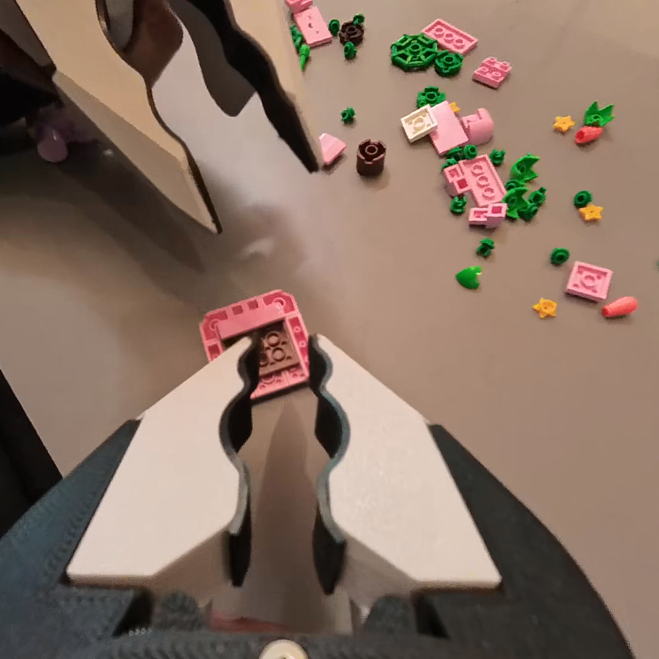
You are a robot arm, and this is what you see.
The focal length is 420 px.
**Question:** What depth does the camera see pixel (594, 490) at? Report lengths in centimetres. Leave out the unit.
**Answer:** 17.8

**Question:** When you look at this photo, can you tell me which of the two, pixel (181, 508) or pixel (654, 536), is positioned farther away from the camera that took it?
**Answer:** pixel (654, 536)

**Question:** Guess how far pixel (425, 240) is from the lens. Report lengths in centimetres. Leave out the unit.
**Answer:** 23.3

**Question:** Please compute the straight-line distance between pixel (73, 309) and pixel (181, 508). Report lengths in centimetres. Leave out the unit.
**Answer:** 19.0

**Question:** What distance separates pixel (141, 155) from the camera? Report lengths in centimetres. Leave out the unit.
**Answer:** 14.0

